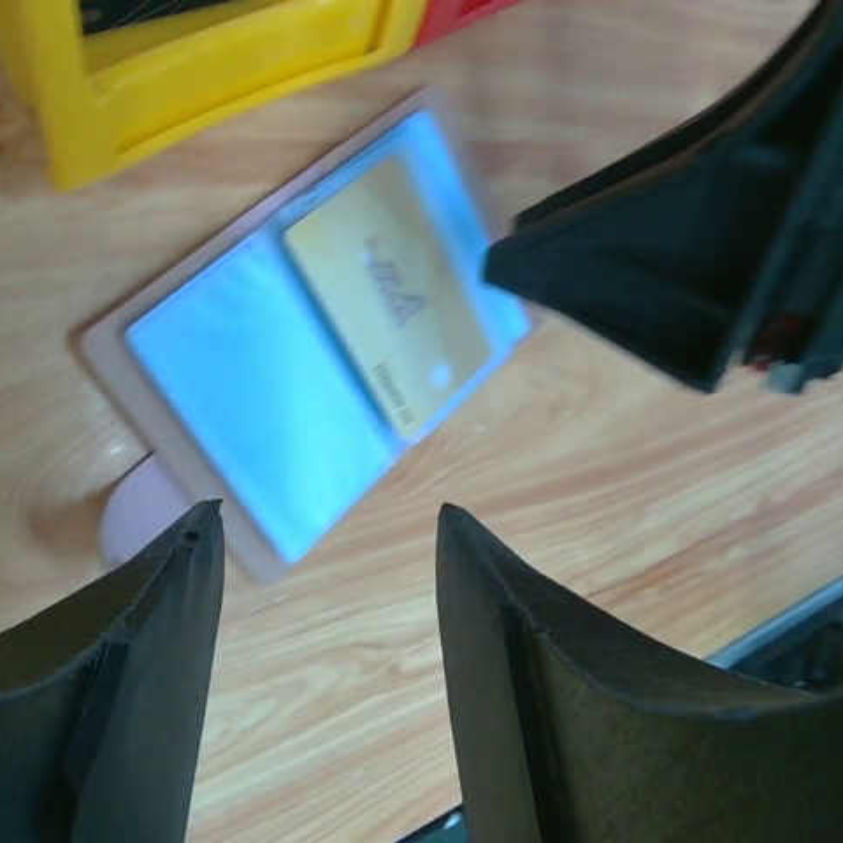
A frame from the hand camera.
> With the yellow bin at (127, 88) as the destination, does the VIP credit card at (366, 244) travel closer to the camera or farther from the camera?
closer
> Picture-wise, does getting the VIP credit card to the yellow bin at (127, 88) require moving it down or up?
up
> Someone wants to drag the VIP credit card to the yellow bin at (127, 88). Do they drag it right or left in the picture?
left
